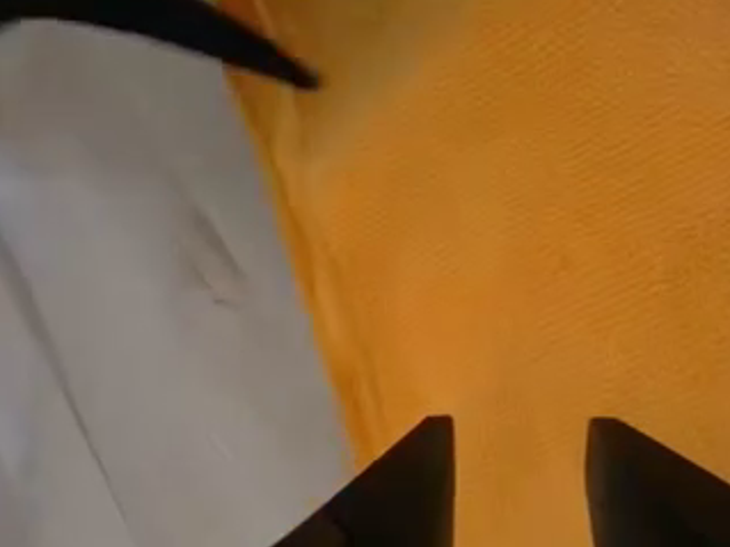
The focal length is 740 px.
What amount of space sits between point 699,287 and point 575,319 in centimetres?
2.9

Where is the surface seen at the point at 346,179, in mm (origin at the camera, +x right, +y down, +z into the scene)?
(-4, -26, 217)

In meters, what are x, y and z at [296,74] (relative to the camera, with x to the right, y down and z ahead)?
(-0.018, -0.054, 0.210)

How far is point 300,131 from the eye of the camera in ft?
0.760

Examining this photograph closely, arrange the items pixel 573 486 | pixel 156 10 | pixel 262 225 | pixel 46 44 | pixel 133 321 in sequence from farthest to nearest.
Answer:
pixel 46 44, pixel 133 321, pixel 262 225, pixel 156 10, pixel 573 486

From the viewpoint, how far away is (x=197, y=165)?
261mm

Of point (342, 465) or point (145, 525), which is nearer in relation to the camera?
point (342, 465)

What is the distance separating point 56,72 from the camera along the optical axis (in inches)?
12.75

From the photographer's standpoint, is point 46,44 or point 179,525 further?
point 46,44

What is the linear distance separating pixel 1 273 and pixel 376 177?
7.69 inches

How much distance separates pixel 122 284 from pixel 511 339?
6.17 inches

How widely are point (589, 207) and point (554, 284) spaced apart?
0.065ft

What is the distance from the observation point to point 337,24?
22.9cm

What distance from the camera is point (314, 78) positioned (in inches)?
8.71

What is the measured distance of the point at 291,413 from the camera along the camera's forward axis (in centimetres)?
21.9

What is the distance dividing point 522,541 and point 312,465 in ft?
0.225

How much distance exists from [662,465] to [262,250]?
6.72 inches

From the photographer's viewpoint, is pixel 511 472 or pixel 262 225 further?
pixel 262 225

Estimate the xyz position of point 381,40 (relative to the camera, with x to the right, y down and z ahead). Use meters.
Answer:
(0.006, -0.066, 0.218)

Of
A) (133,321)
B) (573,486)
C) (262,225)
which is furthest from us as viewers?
(133,321)

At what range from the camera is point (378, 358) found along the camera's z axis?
0.201 metres

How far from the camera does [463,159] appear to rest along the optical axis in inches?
7.67

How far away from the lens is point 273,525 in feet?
0.713
